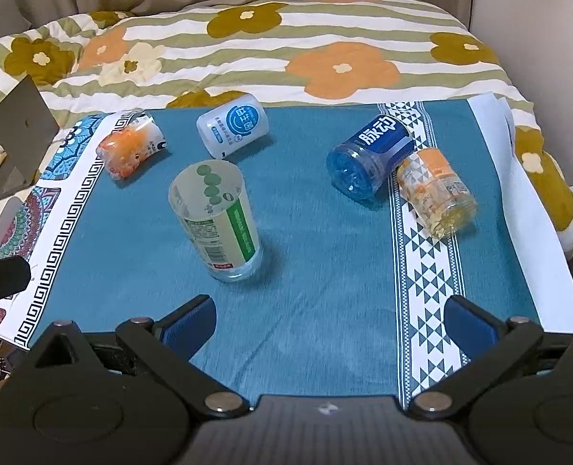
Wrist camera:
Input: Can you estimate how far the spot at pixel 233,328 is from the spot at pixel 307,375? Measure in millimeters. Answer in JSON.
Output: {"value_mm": 78}
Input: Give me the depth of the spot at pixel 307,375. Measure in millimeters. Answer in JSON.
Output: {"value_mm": 279}
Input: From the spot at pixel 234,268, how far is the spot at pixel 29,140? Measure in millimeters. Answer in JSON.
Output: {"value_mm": 772}
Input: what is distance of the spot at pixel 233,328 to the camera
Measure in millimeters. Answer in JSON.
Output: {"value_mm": 309}
